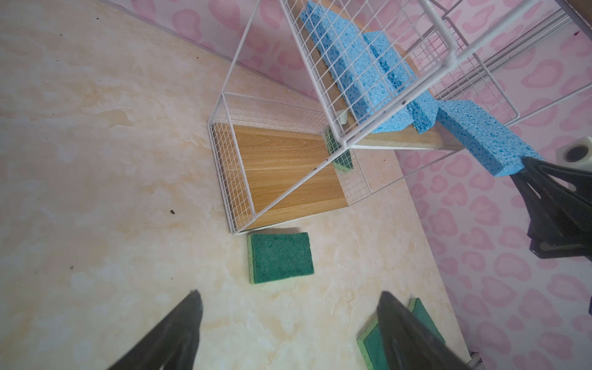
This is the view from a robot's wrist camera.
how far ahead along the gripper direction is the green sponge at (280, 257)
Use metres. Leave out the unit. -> 0.189
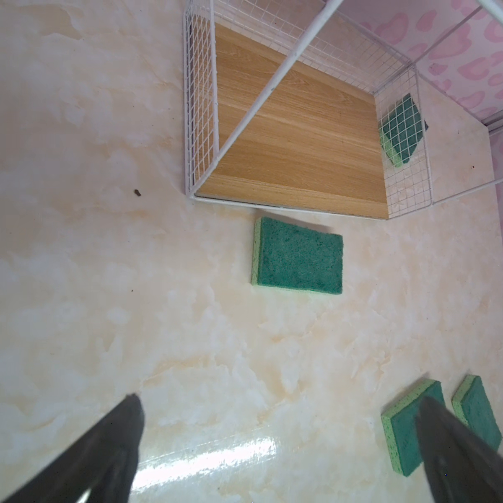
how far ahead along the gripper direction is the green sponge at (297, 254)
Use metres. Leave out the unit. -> 0.217
